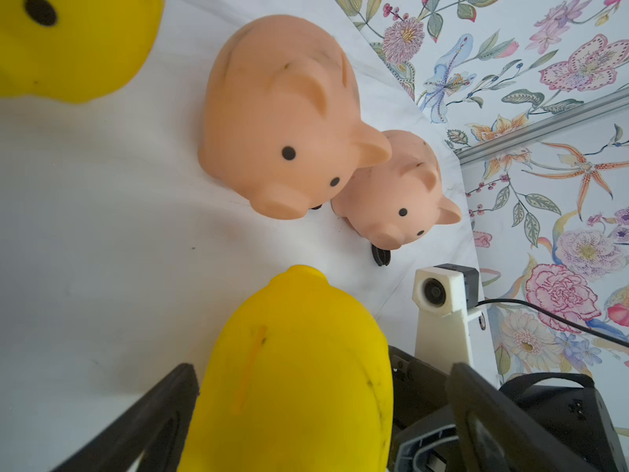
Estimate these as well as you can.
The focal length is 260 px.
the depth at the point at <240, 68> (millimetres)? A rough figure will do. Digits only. 135
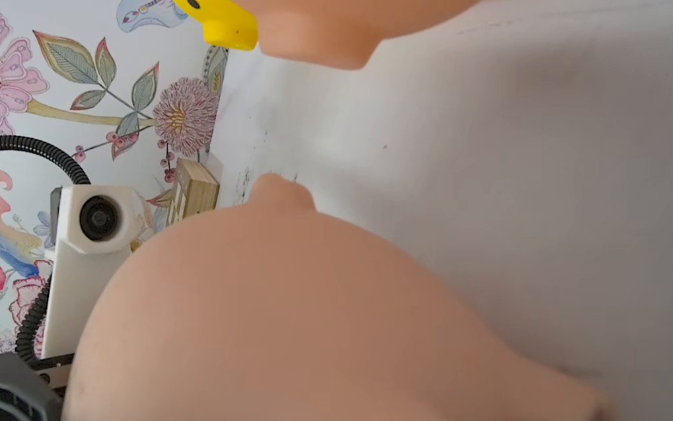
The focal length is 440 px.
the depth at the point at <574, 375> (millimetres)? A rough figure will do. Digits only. 105
